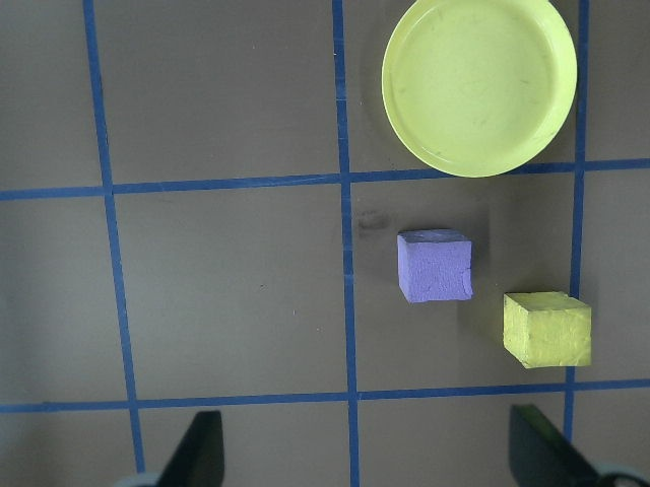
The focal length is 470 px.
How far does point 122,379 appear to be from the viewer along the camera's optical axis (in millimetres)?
522

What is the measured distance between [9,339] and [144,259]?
18.0 centimetres

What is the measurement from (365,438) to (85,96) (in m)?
0.470

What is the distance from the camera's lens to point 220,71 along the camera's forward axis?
465 millimetres

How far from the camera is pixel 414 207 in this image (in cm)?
48.7

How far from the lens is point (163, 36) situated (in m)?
0.460

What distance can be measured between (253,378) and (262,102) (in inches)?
11.66

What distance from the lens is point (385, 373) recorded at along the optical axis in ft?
1.702

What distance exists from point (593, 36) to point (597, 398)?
384mm

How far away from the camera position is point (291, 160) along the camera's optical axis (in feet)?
1.573

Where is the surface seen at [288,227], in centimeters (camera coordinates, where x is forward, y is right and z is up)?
(49.1, -4.2, 1.6)

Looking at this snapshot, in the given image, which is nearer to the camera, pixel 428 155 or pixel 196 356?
pixel 428 155

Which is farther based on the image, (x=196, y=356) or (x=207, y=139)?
(x=196, y=356)

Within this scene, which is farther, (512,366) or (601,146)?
(512,366)

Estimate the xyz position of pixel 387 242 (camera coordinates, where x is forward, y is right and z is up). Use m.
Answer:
(0.493, 0.061, 0.000)

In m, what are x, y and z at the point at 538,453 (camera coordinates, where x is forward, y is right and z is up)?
(0.124, 0.056, -0.056)

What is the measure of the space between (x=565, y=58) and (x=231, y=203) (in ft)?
1.167

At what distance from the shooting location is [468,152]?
46.9cm

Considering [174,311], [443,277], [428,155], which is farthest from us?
[174,311]

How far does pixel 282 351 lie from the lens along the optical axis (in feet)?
1.690

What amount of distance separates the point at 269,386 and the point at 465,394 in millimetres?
218

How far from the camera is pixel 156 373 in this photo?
521 mm

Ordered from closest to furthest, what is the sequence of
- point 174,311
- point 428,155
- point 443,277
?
point 443,277, point 428,155, point 174,311
